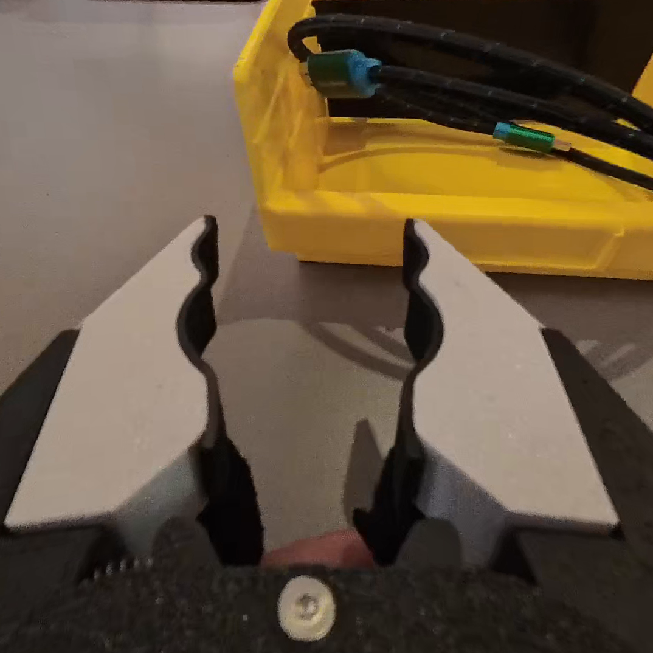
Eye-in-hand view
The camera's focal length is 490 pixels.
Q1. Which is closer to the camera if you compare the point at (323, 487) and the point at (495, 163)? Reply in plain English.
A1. Of the point at (495, 163) and the point at (323, 487), the one nearer the lens is the point at (323, 487).

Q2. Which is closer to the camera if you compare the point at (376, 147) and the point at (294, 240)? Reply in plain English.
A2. Of the point at (294, 240) and the point at (376, 147), the one nearer the lens is the point at (294, 240).

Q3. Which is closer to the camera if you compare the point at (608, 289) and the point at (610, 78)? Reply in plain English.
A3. Of the point at (610, 78) and the point at (608, 289), the one nearer the lens is the point at (608, 289).

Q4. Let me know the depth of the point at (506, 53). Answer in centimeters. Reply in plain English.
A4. The z-distance from the camera to the point at (506, 53) is 15.0 centimetres.

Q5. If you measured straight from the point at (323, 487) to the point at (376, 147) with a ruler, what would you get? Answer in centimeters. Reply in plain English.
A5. The point at (376, 147) lies at a distance from the point at (323, 487) of about 21.0 centimetres.

